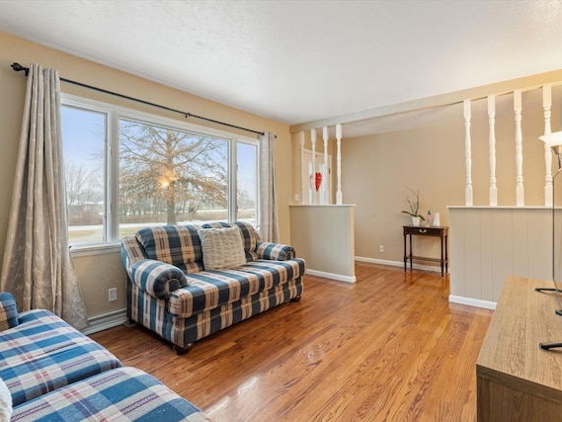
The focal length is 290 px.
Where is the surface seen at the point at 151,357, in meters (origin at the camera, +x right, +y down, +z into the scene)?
(-0.95, 1.08, 2.17)

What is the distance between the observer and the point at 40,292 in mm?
2226

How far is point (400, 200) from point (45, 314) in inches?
191

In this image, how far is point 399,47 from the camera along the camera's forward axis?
7.78 ft

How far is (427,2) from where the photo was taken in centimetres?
183

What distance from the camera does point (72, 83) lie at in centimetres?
252

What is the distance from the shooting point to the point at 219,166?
386 centimetres

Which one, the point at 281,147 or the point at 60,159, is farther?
the point at 281,147

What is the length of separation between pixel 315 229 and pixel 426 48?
2758mm

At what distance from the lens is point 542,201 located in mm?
3925

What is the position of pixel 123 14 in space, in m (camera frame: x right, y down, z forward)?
(-1.06, -1.34, 2.00)

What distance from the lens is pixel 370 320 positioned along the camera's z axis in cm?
272

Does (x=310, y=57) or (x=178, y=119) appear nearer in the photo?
(x=310, y=57)

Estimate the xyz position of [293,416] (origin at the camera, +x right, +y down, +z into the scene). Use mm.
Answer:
(71, 1085, 1523)

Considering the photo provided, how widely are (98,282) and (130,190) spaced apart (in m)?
0.92

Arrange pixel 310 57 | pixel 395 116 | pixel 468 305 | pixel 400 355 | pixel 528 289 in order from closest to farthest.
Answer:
pixel 528 289 → pixel 400 355 → pixel 310 57 → pixel 468 305 → pixel 395 116

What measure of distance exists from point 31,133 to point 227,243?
184cm

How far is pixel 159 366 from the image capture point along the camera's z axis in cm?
204

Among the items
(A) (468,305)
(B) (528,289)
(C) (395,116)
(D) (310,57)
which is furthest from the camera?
(C) (395,116)

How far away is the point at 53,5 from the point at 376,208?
16.0ft

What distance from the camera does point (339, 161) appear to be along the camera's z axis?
4.37 metres

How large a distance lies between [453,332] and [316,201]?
3.13 metres

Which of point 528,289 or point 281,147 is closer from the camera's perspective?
point 528,289
